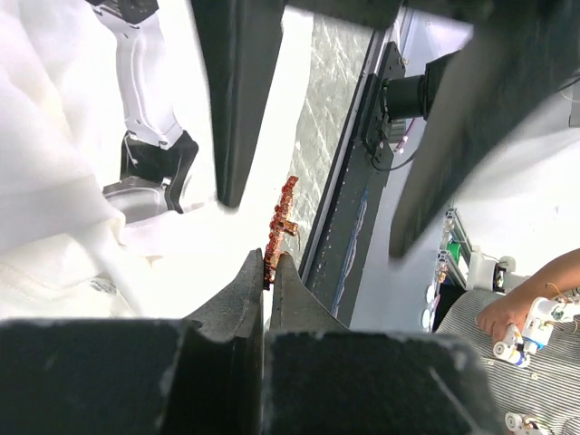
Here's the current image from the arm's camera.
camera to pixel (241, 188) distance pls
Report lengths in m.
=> That's 0.118 metres.
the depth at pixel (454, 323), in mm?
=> Close to 901 millimetres.
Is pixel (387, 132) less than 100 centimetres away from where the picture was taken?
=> yes
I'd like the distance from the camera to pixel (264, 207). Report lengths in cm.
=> The depth is 34.5 centimetres.
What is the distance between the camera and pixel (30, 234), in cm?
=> Approximately 15.1 centimetres.
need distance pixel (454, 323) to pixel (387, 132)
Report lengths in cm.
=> 58.3 centimetres
